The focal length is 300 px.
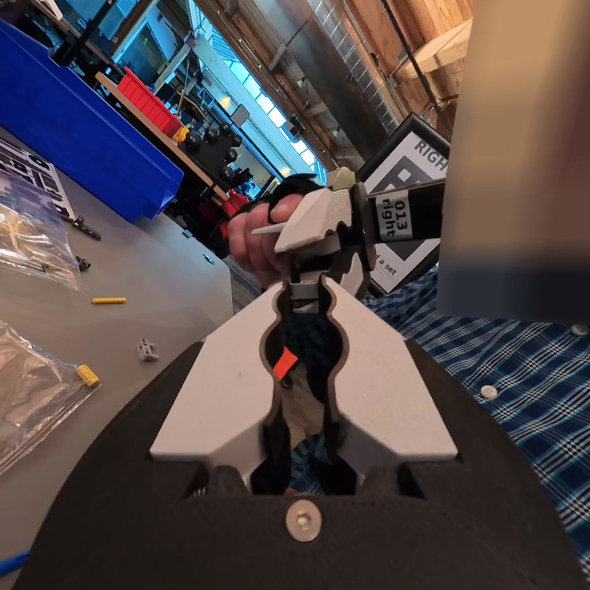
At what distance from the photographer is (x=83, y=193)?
0.471 m

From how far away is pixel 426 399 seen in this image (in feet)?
0.237

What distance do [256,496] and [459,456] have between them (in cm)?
4.2

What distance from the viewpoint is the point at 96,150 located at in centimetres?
46.7

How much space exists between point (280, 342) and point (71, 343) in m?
0.214

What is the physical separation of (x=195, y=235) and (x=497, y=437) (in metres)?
2.352

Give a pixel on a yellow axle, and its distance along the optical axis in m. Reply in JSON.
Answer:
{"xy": [108, 300], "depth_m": 0.305}

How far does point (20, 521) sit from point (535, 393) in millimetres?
296

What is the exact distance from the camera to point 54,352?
8.68 inches

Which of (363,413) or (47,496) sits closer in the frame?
(363,413)

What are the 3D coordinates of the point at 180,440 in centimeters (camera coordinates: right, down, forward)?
(-2.5, 3.2, 6.5)

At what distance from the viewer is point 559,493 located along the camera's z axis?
5.63 inches

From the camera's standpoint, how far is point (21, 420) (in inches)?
6.66

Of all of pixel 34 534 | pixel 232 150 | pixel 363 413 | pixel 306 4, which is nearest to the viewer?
pixel 363 413

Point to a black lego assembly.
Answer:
(287, 382)

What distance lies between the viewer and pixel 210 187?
1716 mm

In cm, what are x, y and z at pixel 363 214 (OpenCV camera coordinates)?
(5.4, -6.3, 23.6)

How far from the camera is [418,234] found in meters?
0.250

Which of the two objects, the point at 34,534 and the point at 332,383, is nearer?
the point at 332,383
